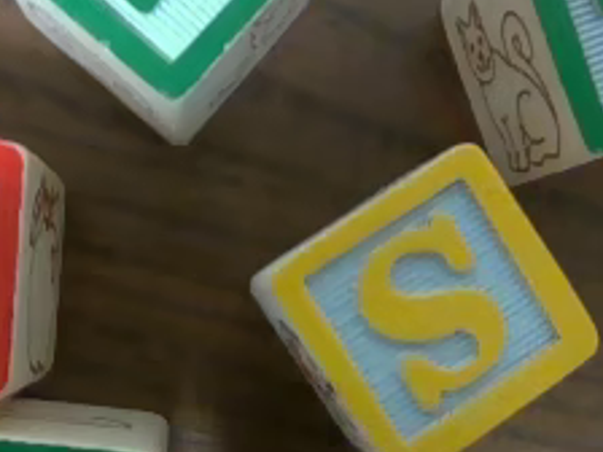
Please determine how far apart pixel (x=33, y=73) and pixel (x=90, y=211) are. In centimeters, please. 2.1 centimeters
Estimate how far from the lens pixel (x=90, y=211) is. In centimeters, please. 12.7 centimeters
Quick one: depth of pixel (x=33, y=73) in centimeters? 12.8 centimeters
